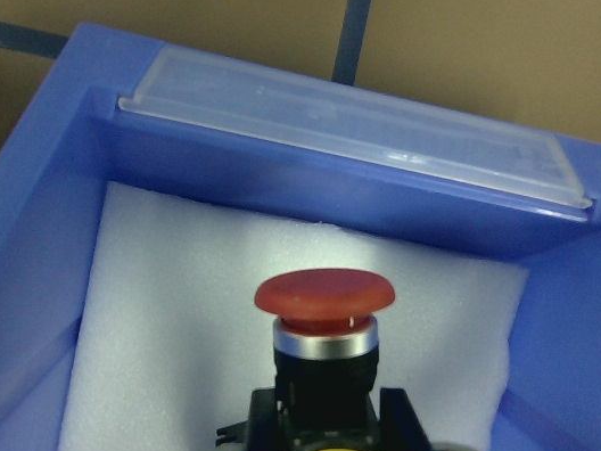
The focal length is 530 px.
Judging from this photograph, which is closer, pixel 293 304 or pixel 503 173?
pixel 293 304

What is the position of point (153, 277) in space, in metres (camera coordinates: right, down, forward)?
(-0.054, 0.019, 0.193)

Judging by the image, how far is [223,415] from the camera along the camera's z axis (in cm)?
20.2

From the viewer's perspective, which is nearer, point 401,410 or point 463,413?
point 401,410

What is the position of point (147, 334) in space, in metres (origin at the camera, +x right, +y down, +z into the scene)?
(-0.057, 0.040, 0.194)

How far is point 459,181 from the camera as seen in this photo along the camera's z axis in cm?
17.2

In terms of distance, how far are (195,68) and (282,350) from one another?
9.3 cm

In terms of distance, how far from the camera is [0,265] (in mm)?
114

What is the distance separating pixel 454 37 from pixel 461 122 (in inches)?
2.68

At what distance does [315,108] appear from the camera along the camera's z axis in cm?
17.2

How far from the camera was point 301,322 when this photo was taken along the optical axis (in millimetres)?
141

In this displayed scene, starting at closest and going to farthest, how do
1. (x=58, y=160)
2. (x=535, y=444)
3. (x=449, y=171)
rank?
(x=58, y=160) → (x=449, y=171) → (x=535, y=444)

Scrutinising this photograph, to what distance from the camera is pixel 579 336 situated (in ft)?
0.607

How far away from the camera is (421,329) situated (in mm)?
211

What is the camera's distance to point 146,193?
191 millimetres

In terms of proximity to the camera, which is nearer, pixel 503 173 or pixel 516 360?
pixel 503 173

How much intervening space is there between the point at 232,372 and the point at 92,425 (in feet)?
0.180

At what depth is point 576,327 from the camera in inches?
7.37

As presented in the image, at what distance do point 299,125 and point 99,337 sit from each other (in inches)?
4.18

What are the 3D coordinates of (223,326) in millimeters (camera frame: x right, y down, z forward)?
(-29, 38, 199)

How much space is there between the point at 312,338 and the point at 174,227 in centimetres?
8.0

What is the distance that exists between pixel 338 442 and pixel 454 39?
180mm

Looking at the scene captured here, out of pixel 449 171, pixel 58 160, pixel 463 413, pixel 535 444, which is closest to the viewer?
pixel 58 160
